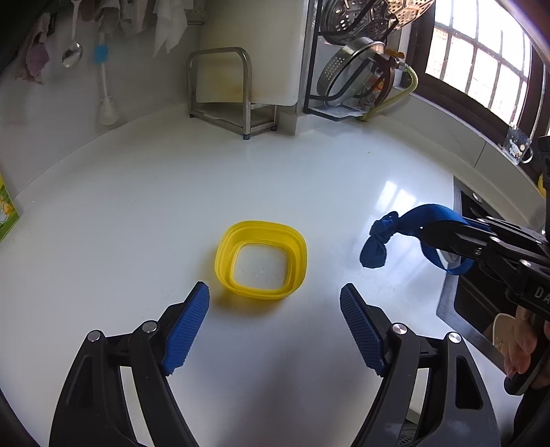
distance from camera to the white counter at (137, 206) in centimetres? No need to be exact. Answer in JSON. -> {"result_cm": 22}
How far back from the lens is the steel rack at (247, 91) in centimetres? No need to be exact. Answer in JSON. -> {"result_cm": 28}
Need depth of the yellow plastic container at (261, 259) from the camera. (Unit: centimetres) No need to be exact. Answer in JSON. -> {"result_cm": 19}
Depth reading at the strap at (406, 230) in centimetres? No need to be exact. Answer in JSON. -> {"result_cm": 12}
